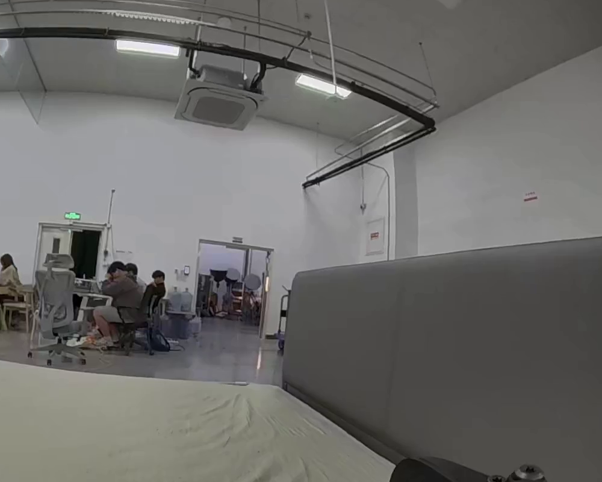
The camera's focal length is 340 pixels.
Operator: Could you estimate how far the spot at (466, 118) is from the camera?
A. 7.15 m B. 15.59 m C. 3.28 m
Robot: A
Operator: What depth does the camera see the spot at (314, 297) at?
A. 2.05 m B. 1.30 m
Robot: B
Operator: Verify: the spot at (114, 338) has smaller depth from the camera than the spot at (459, 305).
A. No B. Yes
Robot: A
Operator: Tell me the distance from the viewpoint to the spot at (403, 218).
A. 8.16 m B. 17.09 m C. 3.89 m D. 1.86 m
Robot: A
